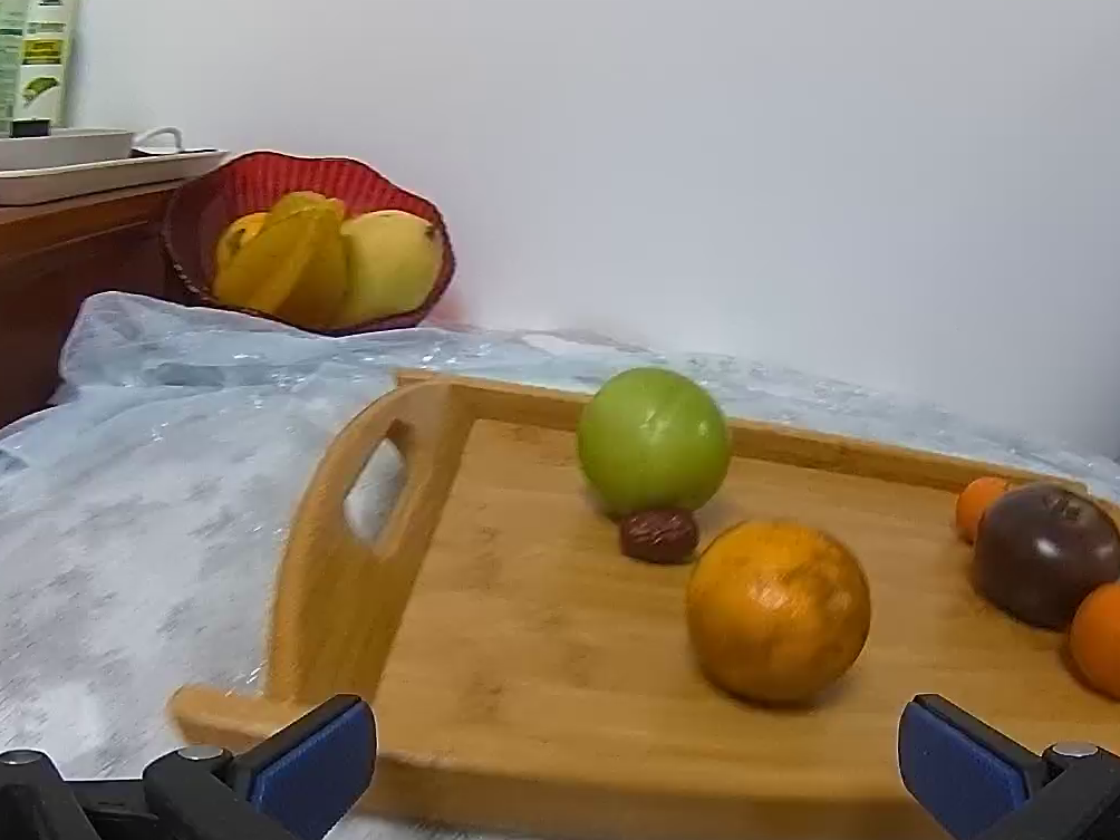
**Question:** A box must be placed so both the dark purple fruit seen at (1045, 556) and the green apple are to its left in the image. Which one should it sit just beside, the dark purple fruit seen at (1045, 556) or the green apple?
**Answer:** The dark purple fruit.

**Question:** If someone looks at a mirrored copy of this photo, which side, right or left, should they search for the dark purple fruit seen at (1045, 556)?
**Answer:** Left.

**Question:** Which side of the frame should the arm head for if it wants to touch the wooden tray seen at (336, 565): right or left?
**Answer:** Left.

